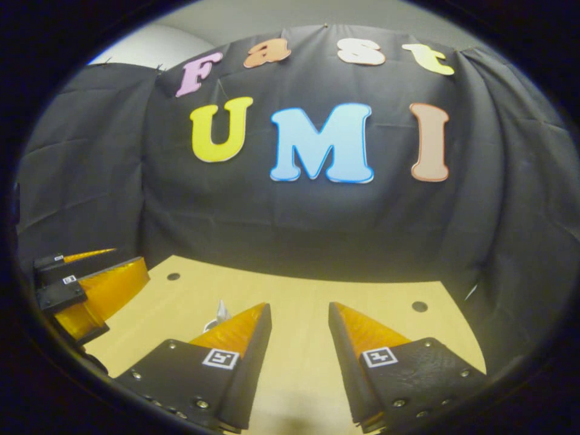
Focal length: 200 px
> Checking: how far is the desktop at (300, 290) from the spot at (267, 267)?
Estimated: 20.5 cm.
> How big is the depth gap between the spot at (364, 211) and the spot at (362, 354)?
By about 53.6 cm.
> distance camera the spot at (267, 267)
About 74.6 cm.
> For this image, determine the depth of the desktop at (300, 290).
It's roughly 58.6 cm from the lens.
